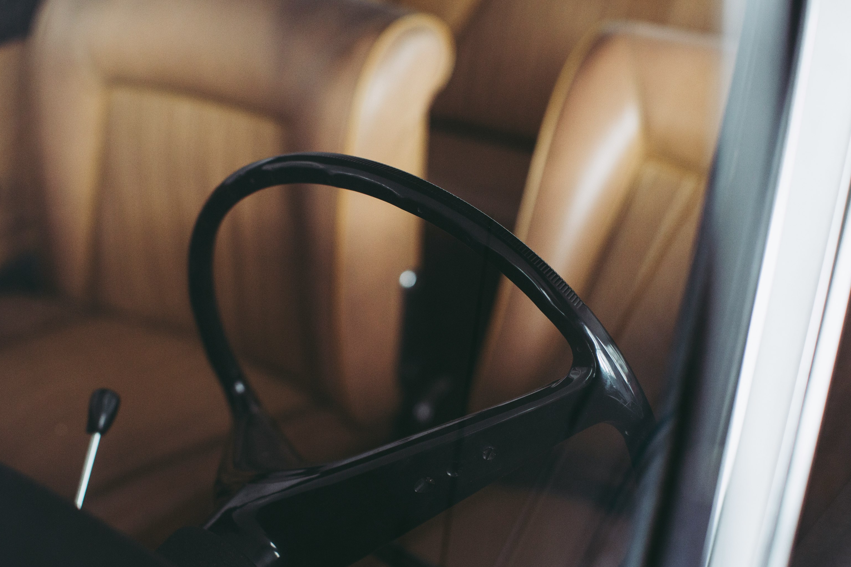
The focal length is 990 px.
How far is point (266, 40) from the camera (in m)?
1.071
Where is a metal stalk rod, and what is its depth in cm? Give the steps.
Pixel: (96, 431)
Endpoints: (78, 507), (107, 390)
Span in the image = √((107 − 78)² + (507 − 390)²) = 121 px
Actual span ≈ 9.0 cm
Depth = focal length × actual span / span in the image = 990 × 9.0 / 121 = 73.6 cm
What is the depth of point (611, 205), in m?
0.967
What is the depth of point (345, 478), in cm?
62.9
